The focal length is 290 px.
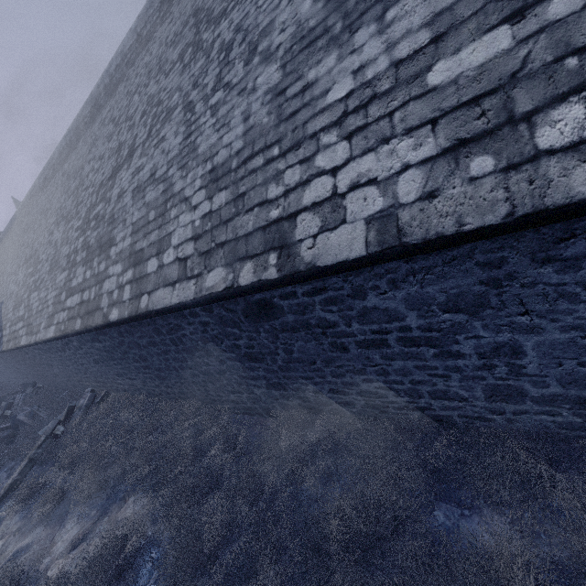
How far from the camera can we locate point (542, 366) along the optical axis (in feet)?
8.34

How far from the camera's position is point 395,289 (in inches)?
107

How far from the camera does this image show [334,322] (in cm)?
331

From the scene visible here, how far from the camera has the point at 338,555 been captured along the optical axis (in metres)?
3.02

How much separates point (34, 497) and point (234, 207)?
8.72 m

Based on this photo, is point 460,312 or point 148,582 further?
point 148,582

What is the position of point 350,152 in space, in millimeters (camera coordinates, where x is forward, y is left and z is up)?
(2711, -529, 1300)

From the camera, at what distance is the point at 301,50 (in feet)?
11.2

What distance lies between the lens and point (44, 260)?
427 inches

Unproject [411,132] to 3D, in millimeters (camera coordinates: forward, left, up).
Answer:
(2359, -955, 1294)

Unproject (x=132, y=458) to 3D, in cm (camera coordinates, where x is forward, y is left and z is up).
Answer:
(595, 326, -336)

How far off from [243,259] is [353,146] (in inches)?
64.9

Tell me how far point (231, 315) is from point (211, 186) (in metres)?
1.85

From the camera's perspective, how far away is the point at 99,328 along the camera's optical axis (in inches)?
239

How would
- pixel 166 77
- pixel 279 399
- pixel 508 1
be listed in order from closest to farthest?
pixel 508 1 → pixel 279 399 → pixel 166 77

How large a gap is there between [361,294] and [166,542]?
450 centimetres

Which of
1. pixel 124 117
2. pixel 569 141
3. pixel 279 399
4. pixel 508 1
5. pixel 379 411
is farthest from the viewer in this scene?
pixel 124 117

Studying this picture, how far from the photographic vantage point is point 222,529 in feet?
12.7

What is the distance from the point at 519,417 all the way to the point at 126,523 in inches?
245

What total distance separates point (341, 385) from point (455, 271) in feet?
7.35

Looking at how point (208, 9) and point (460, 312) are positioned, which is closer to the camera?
point (460, 312)

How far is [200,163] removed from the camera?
448cm

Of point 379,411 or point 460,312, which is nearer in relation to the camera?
point 460,312
